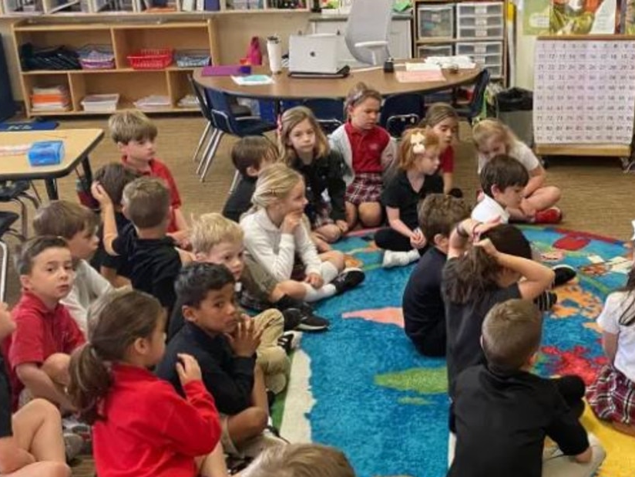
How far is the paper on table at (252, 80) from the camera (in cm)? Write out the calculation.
Edges: (232, 80), (273, 79)
Actual size: about 25.8 cm
Size in the image = sqrt((273 - 232)^2 + (80 - 79)^2) = 41 px
Focal length: about 870 px
Depth = focal length * actual size / size in the image = 870 * 25.8 / 41 = 547.5 cm
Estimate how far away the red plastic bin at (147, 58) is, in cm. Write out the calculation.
Edges: (127, 60), (173, 58)
Actual size: about 39.5 cm
Size in the image = sqrt((173 - 127)^2 + (60 - 58)^2) = 46 px
Depth = focal length * actual size / size in the image = 870 * 39.5 / 46 = 747.1 cm
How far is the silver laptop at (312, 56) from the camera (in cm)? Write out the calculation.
Edges: (288, 53), (341, 53)
Actual size: about 34.4 cm
Size in the image = 341 - 288 = 53 px
Depth = focal length * actual size / size in the image = 870 * 34.4 / 53 = 564.7 cm
